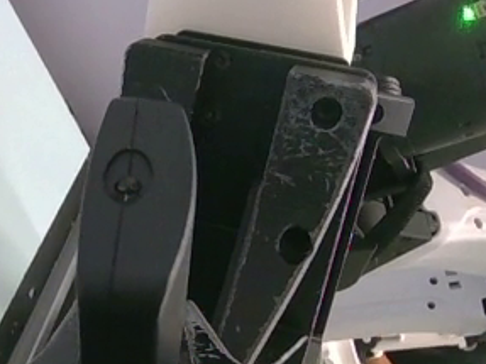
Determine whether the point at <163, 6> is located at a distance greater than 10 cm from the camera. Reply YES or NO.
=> YES
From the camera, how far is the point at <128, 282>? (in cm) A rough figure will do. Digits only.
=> 8
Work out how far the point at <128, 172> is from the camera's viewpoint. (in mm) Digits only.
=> 83
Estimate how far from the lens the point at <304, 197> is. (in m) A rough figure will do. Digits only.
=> 0.17
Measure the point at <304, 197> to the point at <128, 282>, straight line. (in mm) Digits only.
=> 98
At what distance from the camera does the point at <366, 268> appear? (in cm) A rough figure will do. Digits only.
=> 33
